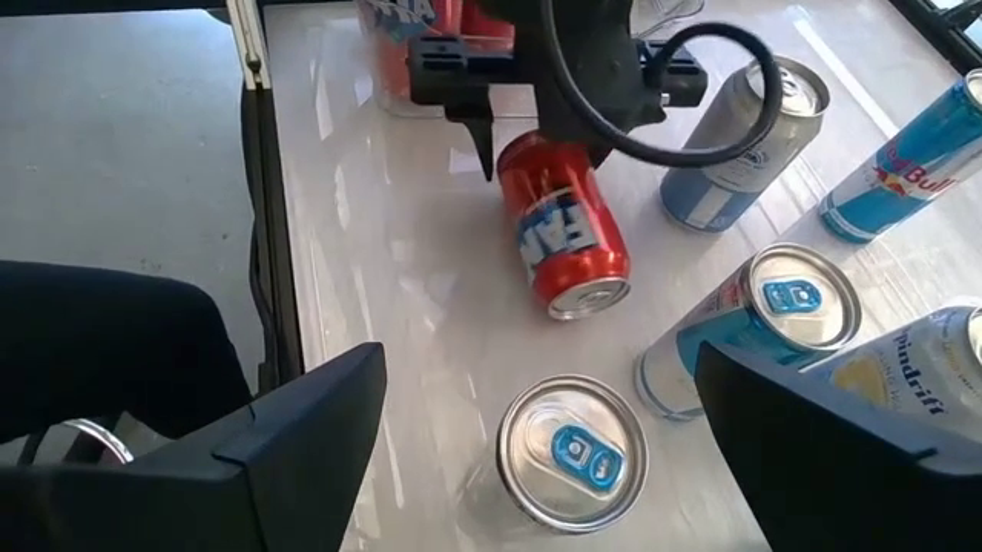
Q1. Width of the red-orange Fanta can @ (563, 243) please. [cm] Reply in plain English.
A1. To fit around the red-orange Fanta can @ (563, 243), the fingers should spread 5.8 cm.

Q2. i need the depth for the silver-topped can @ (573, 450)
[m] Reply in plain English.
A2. The distance from the camera to the silver-topped can @ (573, 450) is 0.169 m.

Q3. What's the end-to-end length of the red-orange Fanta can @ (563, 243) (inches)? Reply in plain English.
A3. The maximum extent of the red-orange Fanta can @ (563, 243) is roughly 4.8 in.

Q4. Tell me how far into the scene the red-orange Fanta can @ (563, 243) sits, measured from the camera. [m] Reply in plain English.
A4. The camera sees the red-orange Fanta can @ (563, 243) at a depth of 0.284 m.

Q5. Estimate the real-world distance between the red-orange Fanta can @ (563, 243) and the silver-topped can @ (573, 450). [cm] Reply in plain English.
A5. The distance separating the red-orange Fanta can @ (563, 243) and the silver-topped can @ (573, 450) is roughly 14.0 cm.

